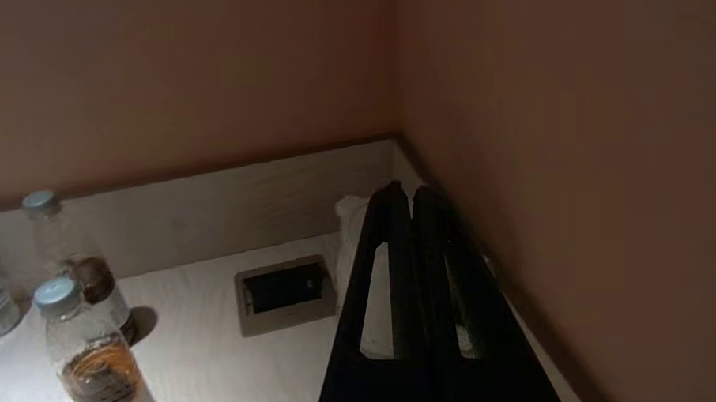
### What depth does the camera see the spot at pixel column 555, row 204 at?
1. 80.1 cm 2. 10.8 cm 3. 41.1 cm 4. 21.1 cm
3

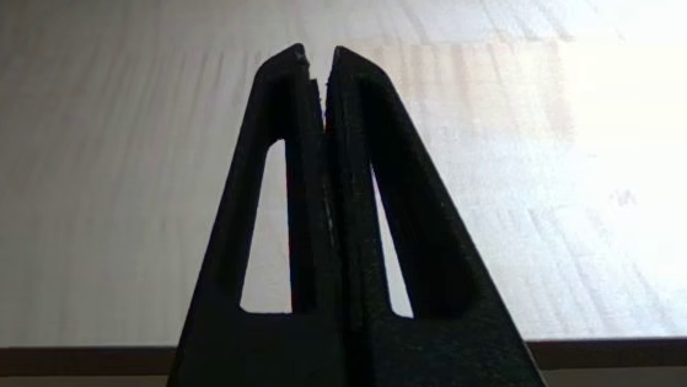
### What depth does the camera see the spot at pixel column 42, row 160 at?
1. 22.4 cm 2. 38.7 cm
2

